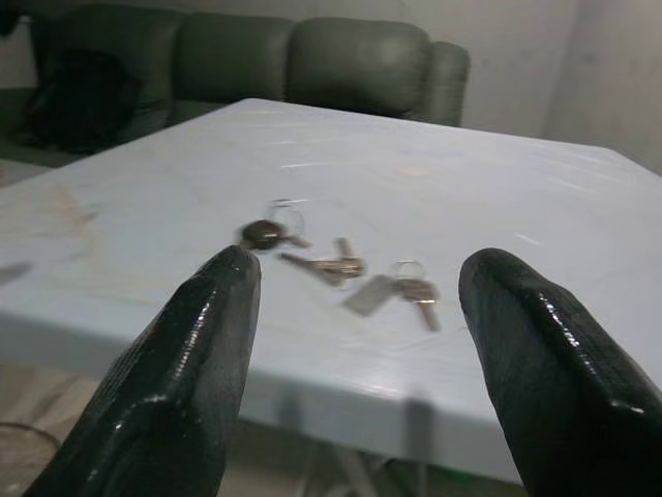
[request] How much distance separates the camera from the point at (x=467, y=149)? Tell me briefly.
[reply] Somewhere near 70.4 centimetres.
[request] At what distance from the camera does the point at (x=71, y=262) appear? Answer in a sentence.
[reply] I'd estimate 27.5 centimetres.
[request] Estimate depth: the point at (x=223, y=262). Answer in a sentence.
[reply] The point at (x=223, y=262) sits about 8.9 centimetres away.
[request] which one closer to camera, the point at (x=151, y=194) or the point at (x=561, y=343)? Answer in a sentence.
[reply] The point at (x=561, y=343) is nearer the lens.
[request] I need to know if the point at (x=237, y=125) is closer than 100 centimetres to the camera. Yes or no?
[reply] Yes.
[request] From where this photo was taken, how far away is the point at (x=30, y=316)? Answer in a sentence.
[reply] The point at (x=30, y=316) sits about 23.0 centimetres away.
